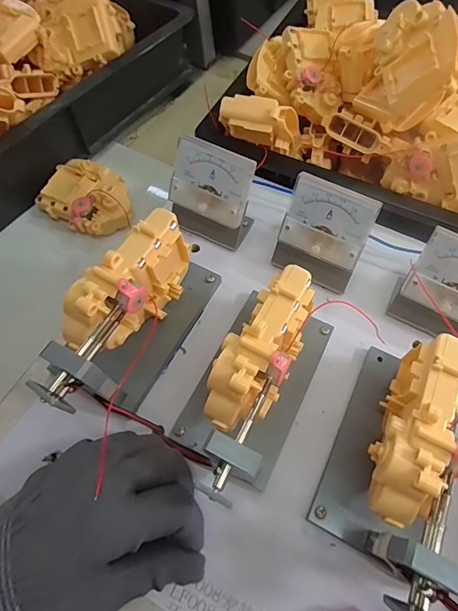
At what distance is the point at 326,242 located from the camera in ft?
0.964

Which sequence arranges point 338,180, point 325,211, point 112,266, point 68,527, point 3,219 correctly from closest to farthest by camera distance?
point 68,527, point 112,266, point 325,211, point 338,180, point 3,219

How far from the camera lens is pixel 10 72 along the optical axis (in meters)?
0.389

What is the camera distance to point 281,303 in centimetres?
23.5

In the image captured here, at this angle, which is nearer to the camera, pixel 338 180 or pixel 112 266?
pixel 112 266

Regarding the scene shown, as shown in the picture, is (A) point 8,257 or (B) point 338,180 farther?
(A) point 8,257

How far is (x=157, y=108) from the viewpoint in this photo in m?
0.531

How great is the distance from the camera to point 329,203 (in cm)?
28.1

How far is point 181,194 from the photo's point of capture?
321 millimetres

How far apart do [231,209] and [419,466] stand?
0.688 ft

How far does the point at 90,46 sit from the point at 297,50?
0.726ft

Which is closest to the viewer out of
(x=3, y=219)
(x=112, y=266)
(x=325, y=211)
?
(x=112, y=266)

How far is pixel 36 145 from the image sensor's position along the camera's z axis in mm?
402

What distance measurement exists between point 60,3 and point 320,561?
56.6cm

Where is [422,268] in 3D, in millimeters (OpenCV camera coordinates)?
(139, -27, 271)

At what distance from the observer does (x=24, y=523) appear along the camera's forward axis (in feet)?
0.742

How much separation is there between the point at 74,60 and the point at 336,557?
50.5cm

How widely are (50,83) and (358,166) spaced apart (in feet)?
1.136

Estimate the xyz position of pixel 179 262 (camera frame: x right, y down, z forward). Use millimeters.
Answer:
(-36, -34, 303)

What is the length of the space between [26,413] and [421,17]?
1.407 ft

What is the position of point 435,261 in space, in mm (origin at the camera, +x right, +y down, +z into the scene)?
(145, -32, 265)

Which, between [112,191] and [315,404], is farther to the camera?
[112,191]

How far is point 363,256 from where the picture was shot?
32.9cm
